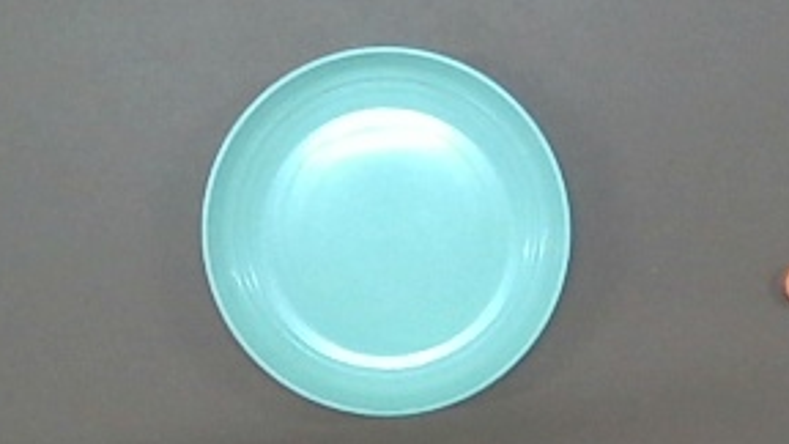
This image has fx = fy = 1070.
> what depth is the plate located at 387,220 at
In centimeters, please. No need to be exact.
59
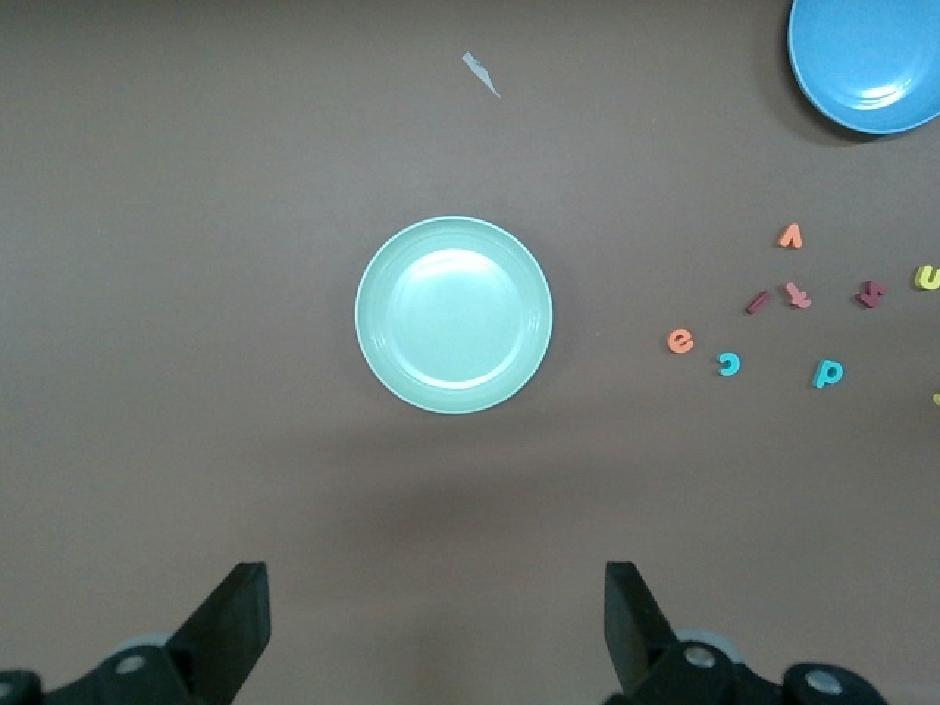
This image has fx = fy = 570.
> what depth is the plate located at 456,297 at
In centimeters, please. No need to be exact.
59
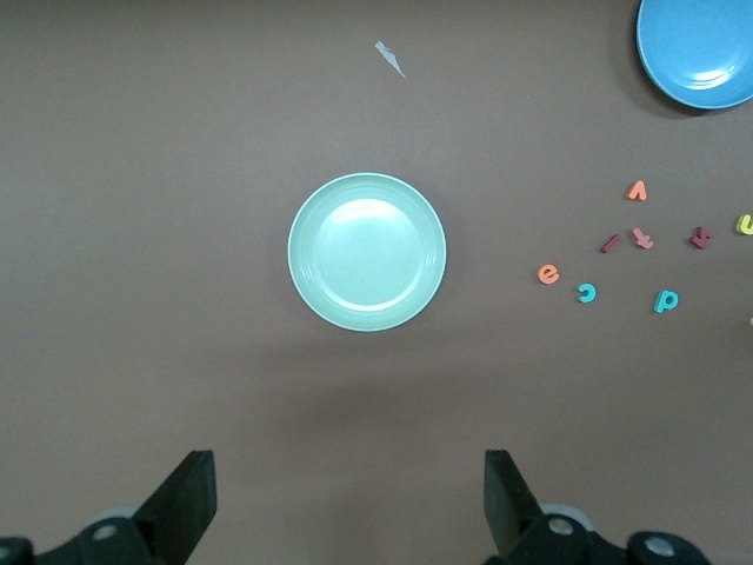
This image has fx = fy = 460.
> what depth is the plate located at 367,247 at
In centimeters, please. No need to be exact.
59
